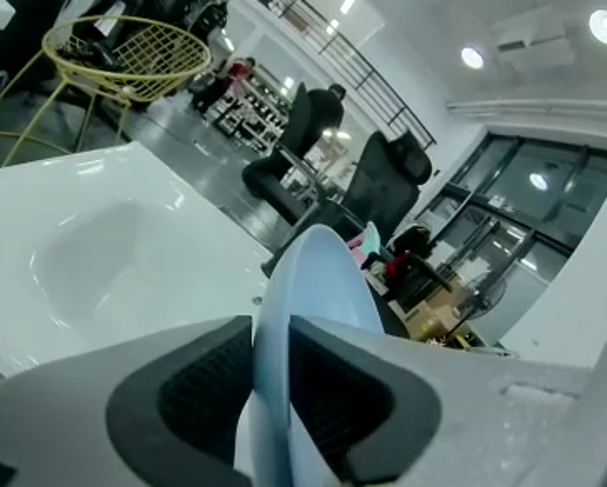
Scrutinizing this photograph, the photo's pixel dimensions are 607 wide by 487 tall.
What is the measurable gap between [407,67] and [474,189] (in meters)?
3.372

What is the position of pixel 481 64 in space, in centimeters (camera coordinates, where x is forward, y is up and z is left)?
(409.5, 361.2, -404.0)

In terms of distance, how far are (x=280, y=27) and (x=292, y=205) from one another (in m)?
5.622

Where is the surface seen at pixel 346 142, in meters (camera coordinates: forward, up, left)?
(5.906, 2.461, -1.105)

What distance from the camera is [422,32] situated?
4.491 meters

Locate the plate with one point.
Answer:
[312, 294]

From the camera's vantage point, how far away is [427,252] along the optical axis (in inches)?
194.69

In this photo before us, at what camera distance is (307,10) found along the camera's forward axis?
438.8 cm

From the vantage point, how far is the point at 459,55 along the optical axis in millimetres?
4500

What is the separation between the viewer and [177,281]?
36.1cm

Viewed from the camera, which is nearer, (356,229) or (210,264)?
(210,264)

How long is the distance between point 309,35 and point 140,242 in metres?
6.548

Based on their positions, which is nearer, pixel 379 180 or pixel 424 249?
pixel 379 180

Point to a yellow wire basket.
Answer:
(129,52)

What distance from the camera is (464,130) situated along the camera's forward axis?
5.411 m

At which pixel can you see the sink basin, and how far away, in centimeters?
[79, 244], 21.4 centimeters

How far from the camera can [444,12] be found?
3817 millimetres

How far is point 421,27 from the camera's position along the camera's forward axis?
14.424 feet

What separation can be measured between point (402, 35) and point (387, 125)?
7.686 ft

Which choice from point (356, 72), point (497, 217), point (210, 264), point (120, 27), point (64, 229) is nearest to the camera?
point (64, 229)
